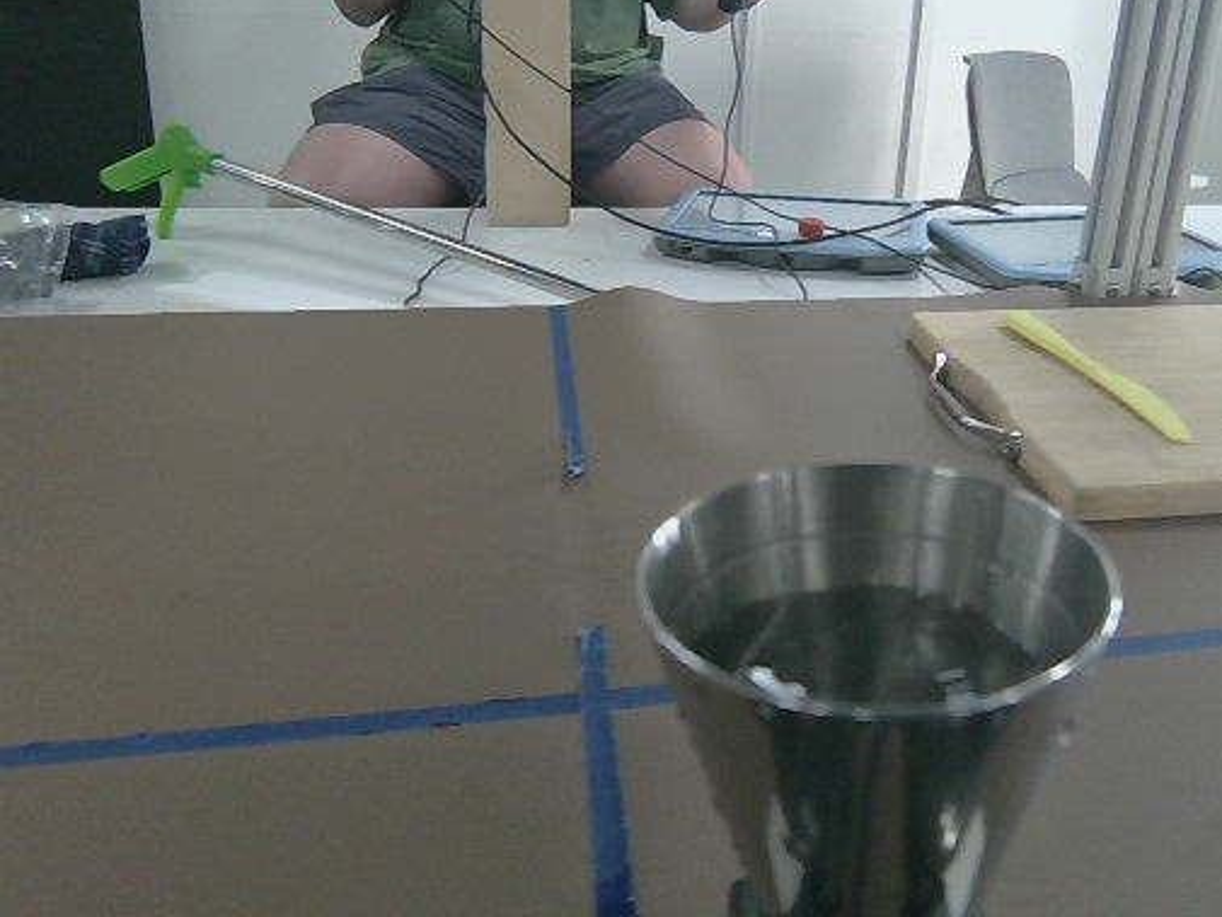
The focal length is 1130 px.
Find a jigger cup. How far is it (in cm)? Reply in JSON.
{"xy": [889, 637], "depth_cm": 19.9}
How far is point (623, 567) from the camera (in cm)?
44.2
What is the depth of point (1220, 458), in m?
0.523
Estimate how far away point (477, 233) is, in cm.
127.6
